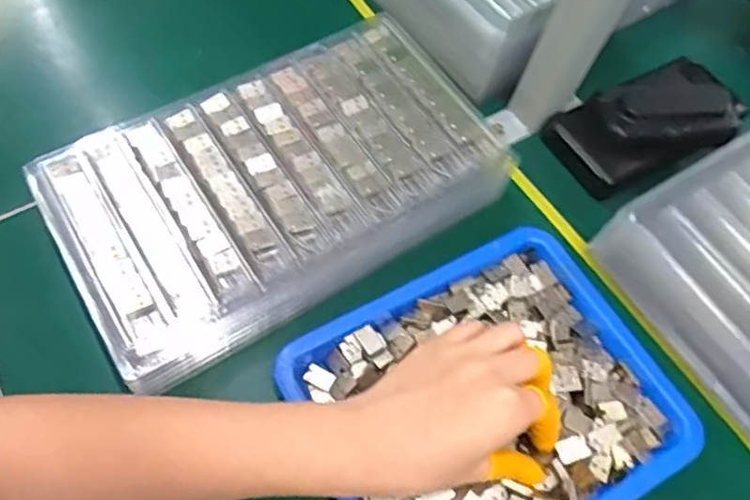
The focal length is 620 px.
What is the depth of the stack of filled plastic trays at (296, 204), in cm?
43.4
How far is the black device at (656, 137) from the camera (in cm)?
49.1
